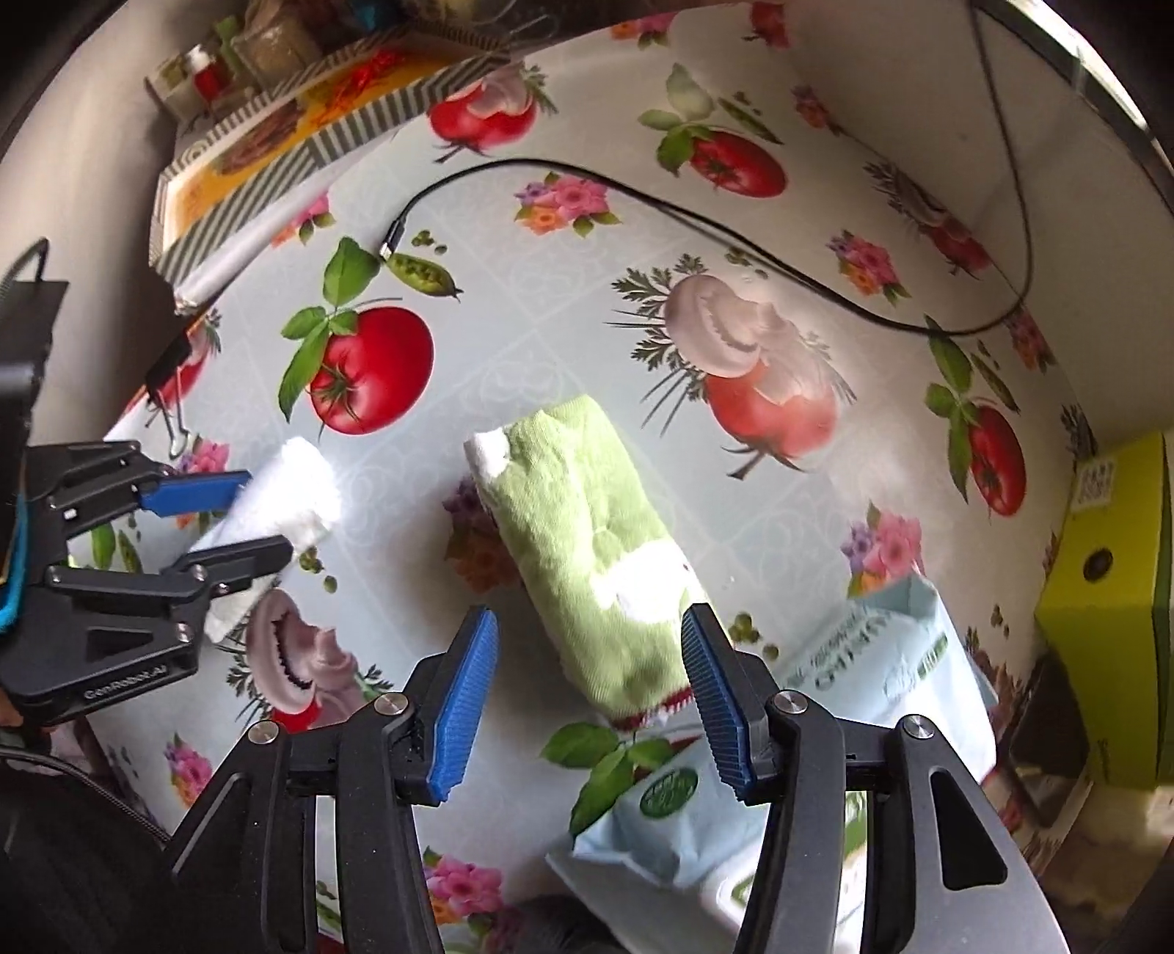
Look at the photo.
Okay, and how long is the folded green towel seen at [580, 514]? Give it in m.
0.101 m
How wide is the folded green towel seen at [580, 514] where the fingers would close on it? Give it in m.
0.052 m
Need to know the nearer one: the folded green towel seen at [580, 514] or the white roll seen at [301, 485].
The folded green towel
